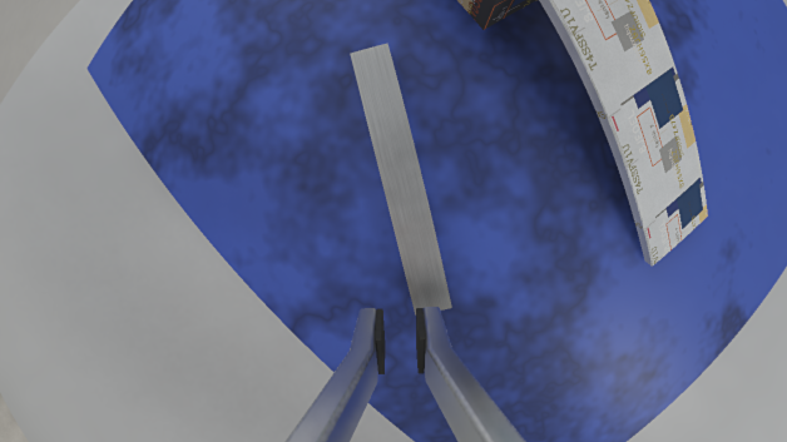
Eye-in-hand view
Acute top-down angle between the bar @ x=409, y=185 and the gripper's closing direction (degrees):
78
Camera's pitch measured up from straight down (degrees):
8
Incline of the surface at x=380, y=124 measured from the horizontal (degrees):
0
